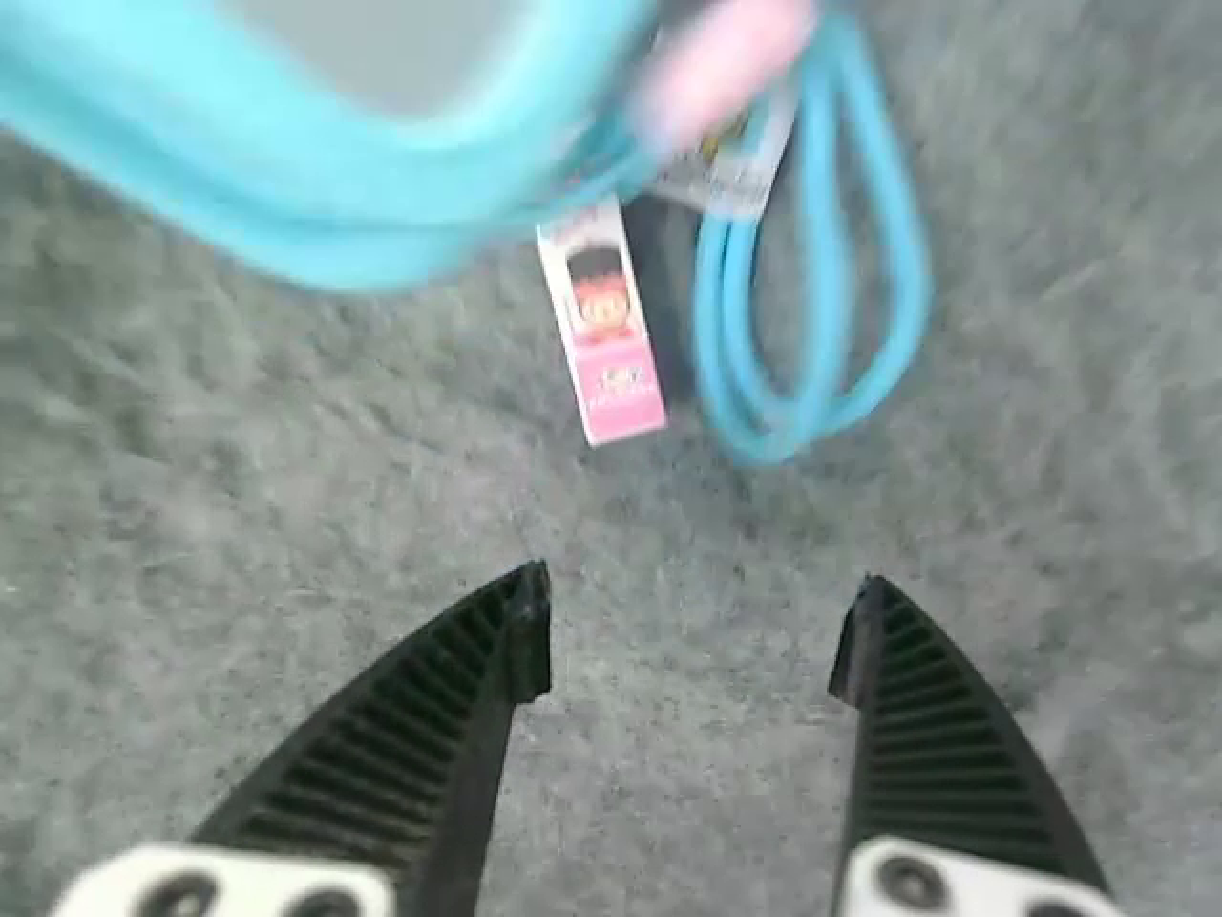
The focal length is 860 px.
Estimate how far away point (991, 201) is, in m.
0.183
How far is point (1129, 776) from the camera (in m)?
0.206
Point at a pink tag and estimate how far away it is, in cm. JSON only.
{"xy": [583, 247], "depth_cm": 16.3}
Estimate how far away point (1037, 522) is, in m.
0.195
